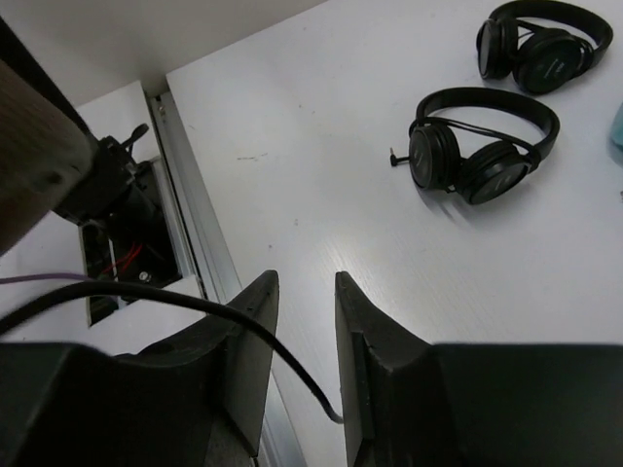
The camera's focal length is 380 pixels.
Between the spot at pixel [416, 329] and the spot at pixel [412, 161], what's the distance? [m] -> 0.182 m.
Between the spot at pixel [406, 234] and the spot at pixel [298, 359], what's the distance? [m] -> 0.165 m.
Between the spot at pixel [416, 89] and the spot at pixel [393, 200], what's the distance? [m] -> 0.178 m.
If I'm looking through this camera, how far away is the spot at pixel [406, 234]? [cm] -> 39.8 cm.
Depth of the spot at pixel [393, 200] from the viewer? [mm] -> 422 mm.
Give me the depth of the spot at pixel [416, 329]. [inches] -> 13.7 in.
